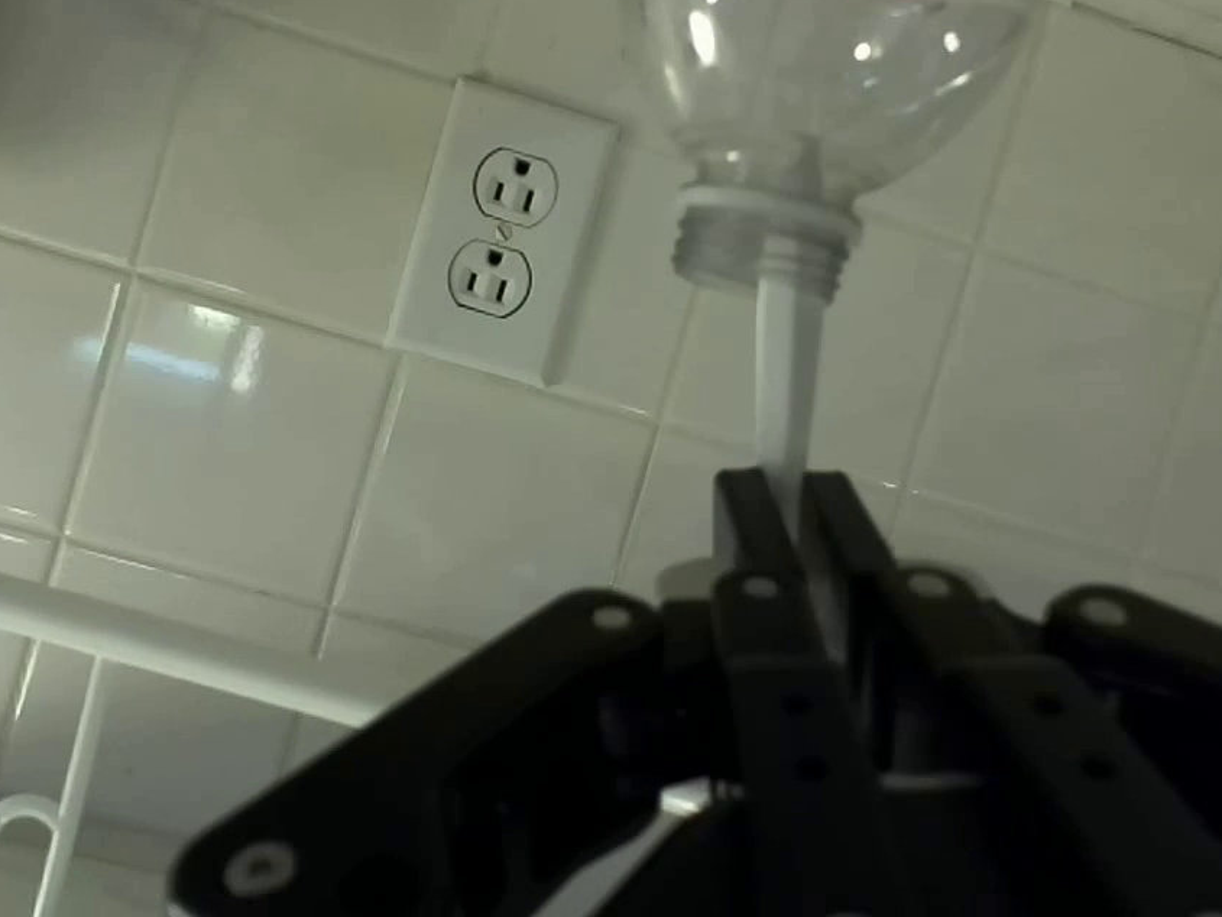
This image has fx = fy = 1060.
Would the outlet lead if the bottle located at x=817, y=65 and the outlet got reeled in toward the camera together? no
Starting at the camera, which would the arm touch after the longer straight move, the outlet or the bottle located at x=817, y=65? the outlet
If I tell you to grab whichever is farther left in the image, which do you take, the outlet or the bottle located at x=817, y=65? the outlet
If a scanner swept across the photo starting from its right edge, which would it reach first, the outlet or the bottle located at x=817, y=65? the bottle
